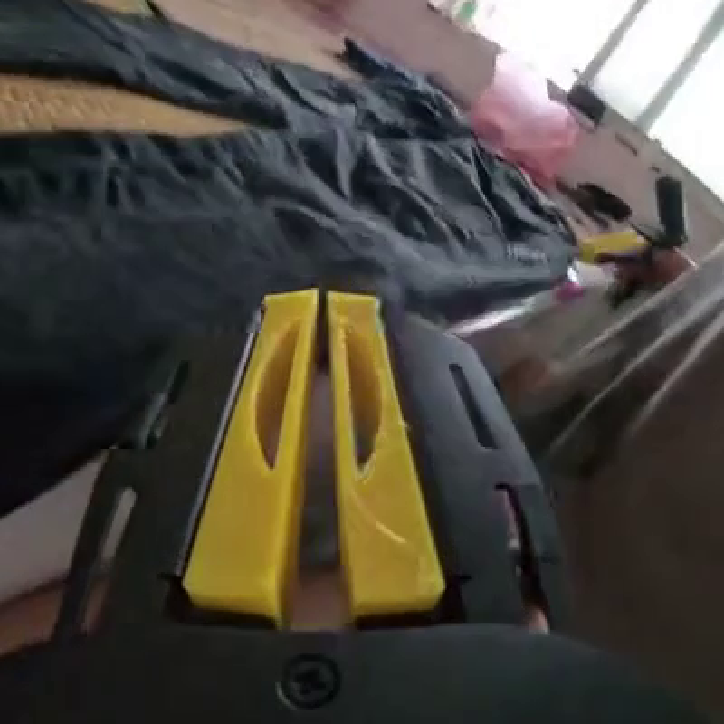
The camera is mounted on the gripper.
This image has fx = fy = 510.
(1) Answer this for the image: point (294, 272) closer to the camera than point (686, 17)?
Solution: Yes.
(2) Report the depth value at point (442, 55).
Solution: About 4.00 metres.
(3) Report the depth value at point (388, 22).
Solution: About 4.11 metres.
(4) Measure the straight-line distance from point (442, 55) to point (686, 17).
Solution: About 2.14 metres.
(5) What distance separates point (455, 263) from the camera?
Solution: About 1.03 metres.
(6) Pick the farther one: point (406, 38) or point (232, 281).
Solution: Point (406, 38).
